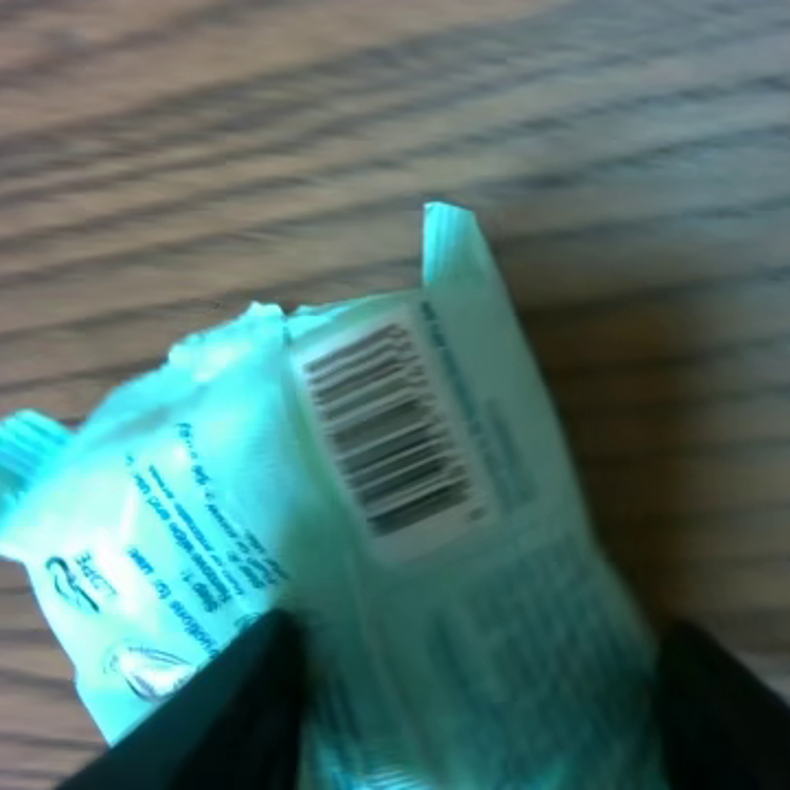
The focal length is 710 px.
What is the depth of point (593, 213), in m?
0.103
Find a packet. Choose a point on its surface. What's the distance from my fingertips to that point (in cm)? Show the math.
Where the fingertips would meet: pixel (499, 653), depth ≈ 9.5 cm
Packet: pixel (242, 505), depth ≈ 8.9 cm
Ahead = object depth - fingertip depth = 8.9 - 9.5 = -0.6 cm
Right of the fingertips ≈ -3.2 cm
Down from the fingertips ≈ -2.1 cm
Straight-line distance = √(ahead² + right² + down²) = √((-0.6)² + (-3.2)² + (-2.1)²) = 3.9 cm
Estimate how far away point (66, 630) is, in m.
0.096
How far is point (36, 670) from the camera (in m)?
0.124
